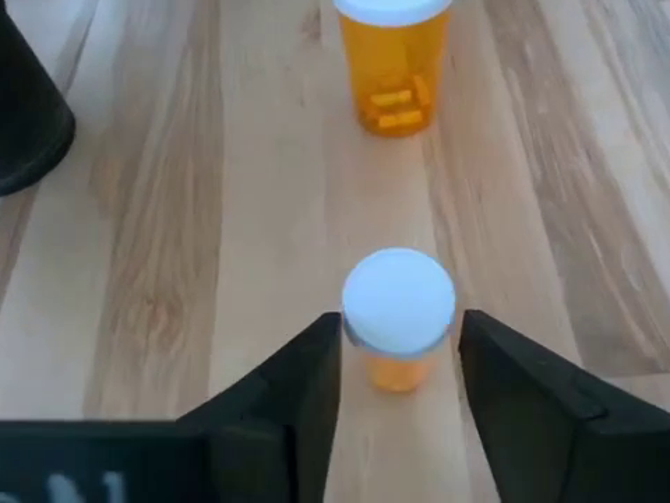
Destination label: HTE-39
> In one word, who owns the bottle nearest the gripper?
Unknown
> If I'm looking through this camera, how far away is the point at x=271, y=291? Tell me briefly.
17.8 cm or so.
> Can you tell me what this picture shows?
Two black gripper fingers reach toward a white-capped orange bottle on a wooden surface, with a similar bottle behind it and a dark object off to the left.
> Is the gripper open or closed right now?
It looks open
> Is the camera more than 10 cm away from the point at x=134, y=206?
yes
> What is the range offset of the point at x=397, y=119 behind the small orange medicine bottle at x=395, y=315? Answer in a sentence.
Depth difference is 9.6 cm.
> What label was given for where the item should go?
The destination label is HTE-39.
